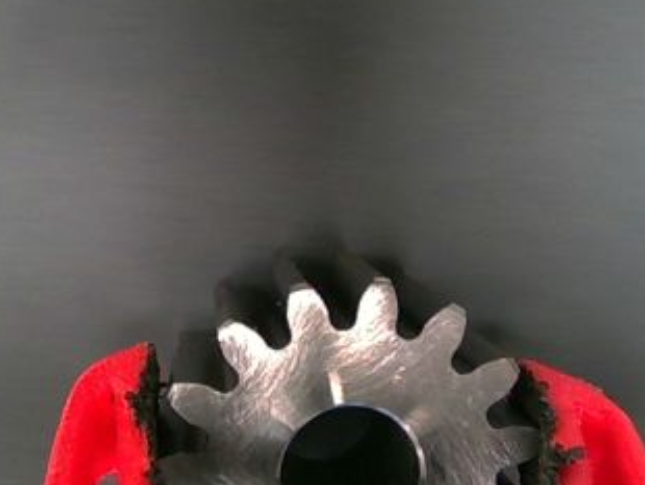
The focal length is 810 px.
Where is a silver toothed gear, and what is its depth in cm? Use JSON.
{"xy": [348, 467], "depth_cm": 9.5}
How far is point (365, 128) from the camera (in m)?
0.110
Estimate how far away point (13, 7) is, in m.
0.105
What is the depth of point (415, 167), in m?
0.111
